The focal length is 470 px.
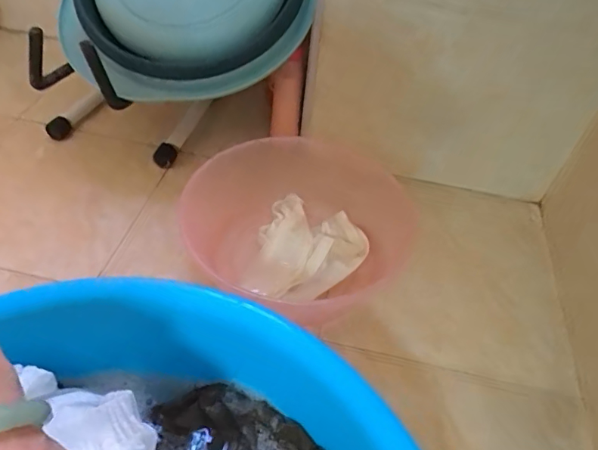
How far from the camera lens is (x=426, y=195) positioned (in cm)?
79.5

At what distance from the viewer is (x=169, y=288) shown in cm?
41.0

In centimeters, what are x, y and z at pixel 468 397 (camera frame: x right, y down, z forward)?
(19.7, 20.0, 54.2)

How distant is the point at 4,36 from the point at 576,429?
3.944 ft

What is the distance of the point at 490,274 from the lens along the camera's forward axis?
0.68 m

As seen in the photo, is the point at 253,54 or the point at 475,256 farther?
the point at 475,256

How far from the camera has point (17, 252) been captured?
24.45 inches

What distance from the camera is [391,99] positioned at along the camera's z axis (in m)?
0.72

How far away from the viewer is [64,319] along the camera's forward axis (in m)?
0.39

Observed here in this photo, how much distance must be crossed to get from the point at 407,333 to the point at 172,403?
0.30 m

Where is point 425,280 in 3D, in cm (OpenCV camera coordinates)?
(17.7, 7.7, 65.3)

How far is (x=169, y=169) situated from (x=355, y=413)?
1.790ft

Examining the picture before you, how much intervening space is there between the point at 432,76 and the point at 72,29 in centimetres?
51.8

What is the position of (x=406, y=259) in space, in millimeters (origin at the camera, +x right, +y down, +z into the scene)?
(156, 49, 678)

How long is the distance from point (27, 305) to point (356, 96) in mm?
539

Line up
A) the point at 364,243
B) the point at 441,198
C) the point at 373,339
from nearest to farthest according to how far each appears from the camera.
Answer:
1. the point at 373,339
2. the point at 364,243
3. the point at 441,198

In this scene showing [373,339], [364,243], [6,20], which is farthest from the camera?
[6,20]

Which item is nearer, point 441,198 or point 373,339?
point 373,339

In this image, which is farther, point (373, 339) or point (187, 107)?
point (187, 107)

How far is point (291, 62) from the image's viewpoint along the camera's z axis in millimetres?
744

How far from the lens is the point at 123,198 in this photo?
721 mm

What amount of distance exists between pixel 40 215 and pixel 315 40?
0.47 metres

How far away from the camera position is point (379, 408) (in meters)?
0.35
